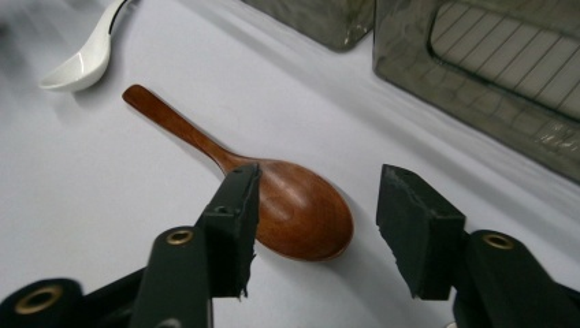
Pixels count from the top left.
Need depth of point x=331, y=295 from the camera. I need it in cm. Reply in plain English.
Point x=331, y=295 sits about 12.5 cm away.
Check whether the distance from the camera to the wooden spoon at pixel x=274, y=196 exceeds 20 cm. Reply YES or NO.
NO
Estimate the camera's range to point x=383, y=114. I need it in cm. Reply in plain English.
Point x=383, y=114 sits about 16.2 cm away.
